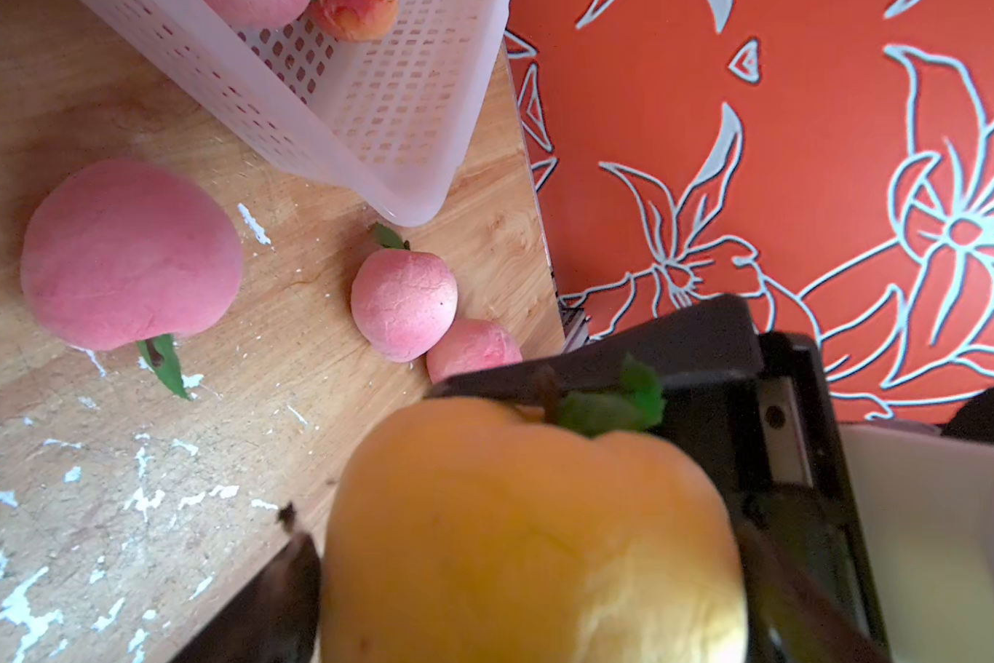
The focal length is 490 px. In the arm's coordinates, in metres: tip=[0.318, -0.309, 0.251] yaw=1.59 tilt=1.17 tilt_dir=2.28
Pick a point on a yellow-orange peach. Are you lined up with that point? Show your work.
Yellow-orange peach: at (523, 562)
Spot straight below the gripper: (32, 456)
Gap right in the image ~ -0.025 m (as if seen from straight overhead; perspective puts the point's pixel right of the landing spot)
Gap up in the image ~ 0.009 m (as if seen from straight overhead; perspective puts the point's pixel below the landing spot)
Image right, in the arm's axes = (cos(yaw), sin(yaw)) = (cos(1.59), sin(1.59)) = (-0.019, 1.000)
Image up, in the arm's axes = (-sin(yaw), cos(yaw)) = (-1.000, -0.019)
Move = gap right * image right + gap up * image up = -0.025 * (-0.019, 1.000) + 0.009 * (-1.000, -0.019) = (-0.009, -0.025) m
New position = tip + move = (0.318, -0.309) + (-0.009, -0.025) = (0.309, -0.334) m
Length of the move = sqrt((-0.009)**2 + (-0.025)**2) = 0.027 m
Lined up (within 0.02 m)? 0.027 >= 0.02, so no
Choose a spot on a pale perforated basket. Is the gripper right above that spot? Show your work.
Pale perforated basket: at (393, 109)
Spot straight below the gripper: (32, 456)
Gap right in the image ~ 0.138 m
Gap up in the image ~ 0.190 m
Image right, in the arm's axes = (cos(yaw), sin(yaw)) = (cos(1.59), sin(1.59)) = (-0.019, 1.000)
Image up, in the arm's axes = (-sin(yaw), cos(yaw)) = (-1.000, -0.019)
Move = gap right * image right + gap up * image up = 0.138 * (-0.019, 1.000) + 0.190 * (-1.000, -0.019) = (-0.193, 0.134) m
New position = tip + move = (0.318, -0.309) + (-0.193, 0.134) = (0.125, -0.175) m
Length of the move = sqrt((-0.193)**2 + 0.134**2) = 0.235 m
Lined up (within 0.02 m)? 0.235 >= 0.02, so no
